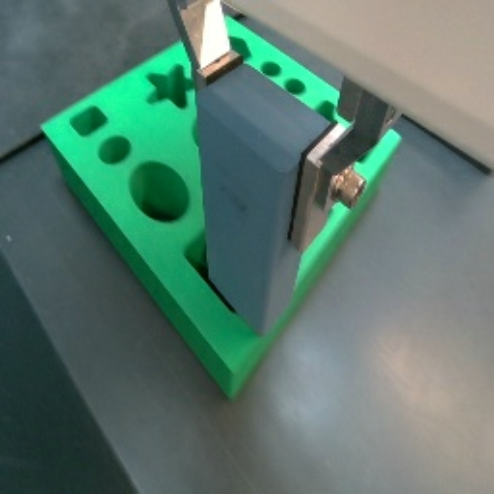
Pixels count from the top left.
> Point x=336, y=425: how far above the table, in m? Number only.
0.000
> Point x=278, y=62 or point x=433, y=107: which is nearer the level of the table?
point x=278, y=62
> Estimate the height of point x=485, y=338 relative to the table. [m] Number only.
0.000
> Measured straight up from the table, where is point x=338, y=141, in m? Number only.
0.155
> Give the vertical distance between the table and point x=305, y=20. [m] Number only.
0.186
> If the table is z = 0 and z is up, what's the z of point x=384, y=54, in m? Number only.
0.188
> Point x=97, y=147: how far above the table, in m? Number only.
0.049
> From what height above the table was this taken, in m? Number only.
0.222
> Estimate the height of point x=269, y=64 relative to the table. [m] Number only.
0.047
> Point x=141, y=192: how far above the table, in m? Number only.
0.029
